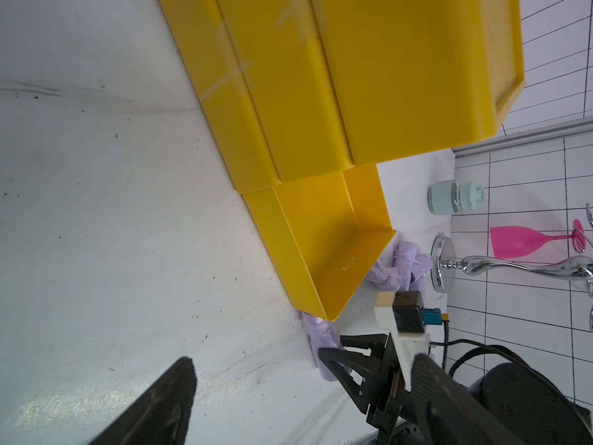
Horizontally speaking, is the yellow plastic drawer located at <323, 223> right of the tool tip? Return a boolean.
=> true
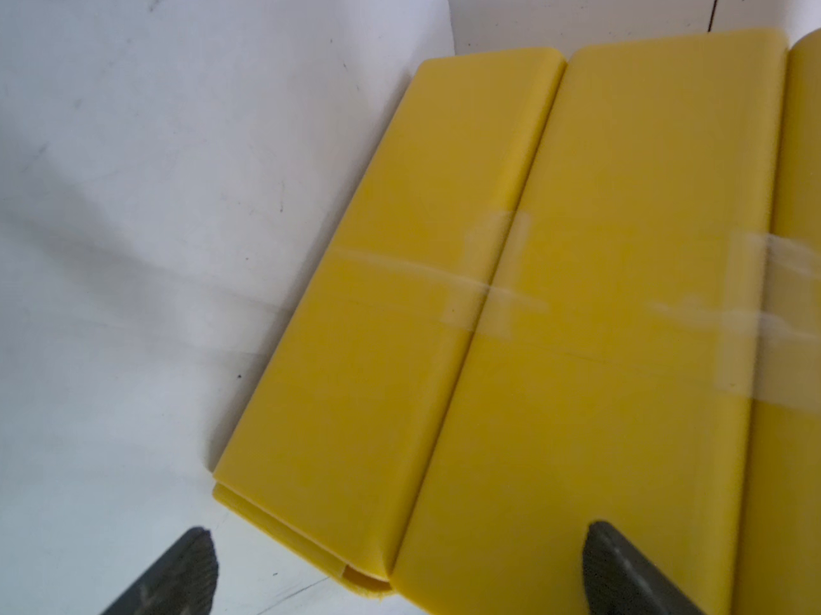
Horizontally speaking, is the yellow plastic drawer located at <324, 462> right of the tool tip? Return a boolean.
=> false
